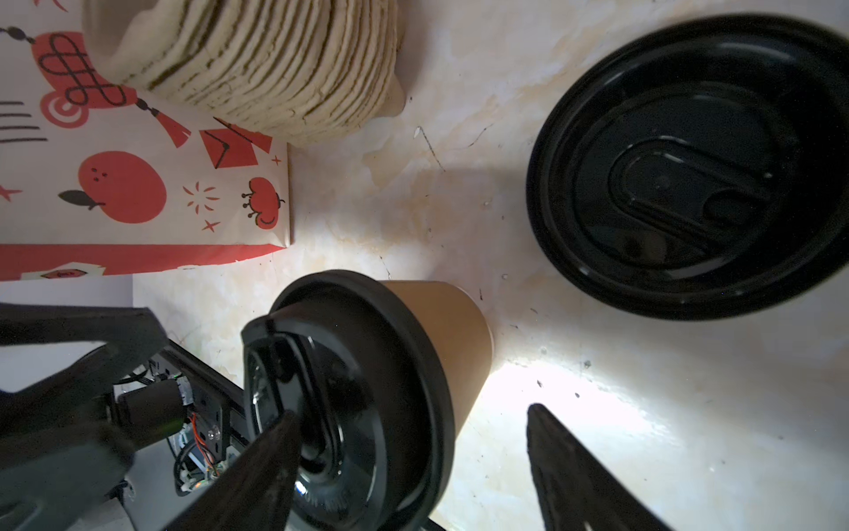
How much lateral travel brings the tool tip in line with the black lid seen at column 340, row 355?
A) right by 2.2 cm
B) left by 2.2 cm
-> B
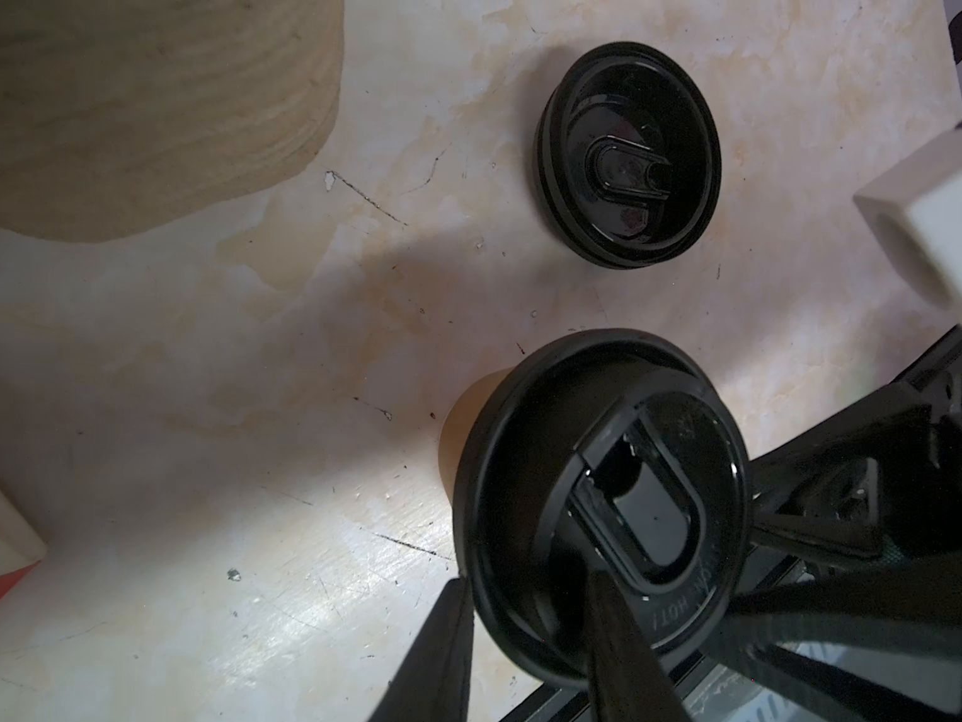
How much lateral travel brings the tool tip in line with the black lid seen at column 625, row 166?
A) left by 4.9 cm
B) right by 4.9 cm
-> B
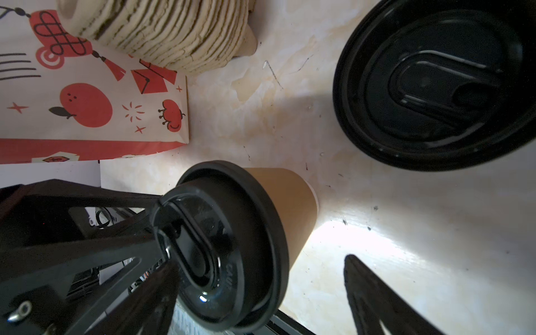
How much lateral travel brings the tool tip in line with the lid seen at column 434, row 97?
A) left by 9.4 cm
B) right by 9.4 cm
-> B
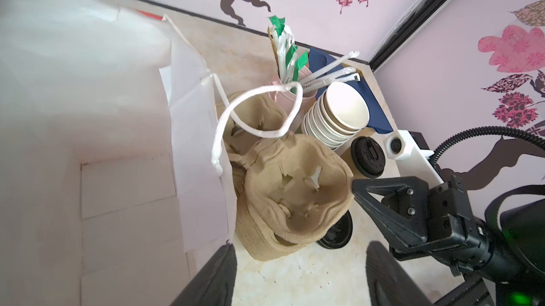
How much lateral travel brings the tool tip in line with the black lid seen at column 366, row 152?
A) right by 14.5 cm
B) left by 14.5 cm
-> A
